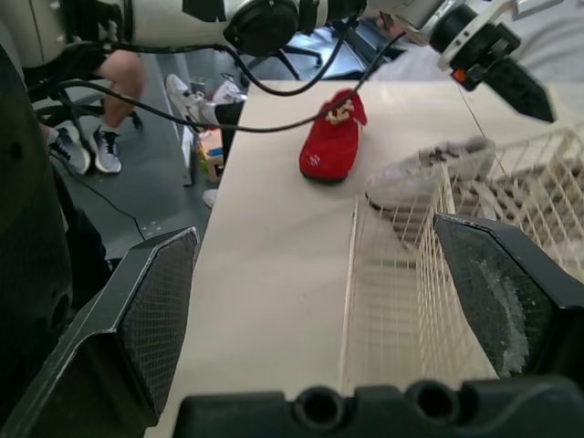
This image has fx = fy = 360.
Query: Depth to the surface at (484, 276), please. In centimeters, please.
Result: 7.7 centimeters.
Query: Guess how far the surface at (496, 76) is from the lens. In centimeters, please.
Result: 32.2 centimeters.
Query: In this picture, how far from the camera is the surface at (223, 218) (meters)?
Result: 0.430 meters.
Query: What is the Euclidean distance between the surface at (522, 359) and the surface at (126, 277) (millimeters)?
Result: 77 millimeters.
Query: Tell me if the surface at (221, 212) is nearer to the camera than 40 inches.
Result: Yes.
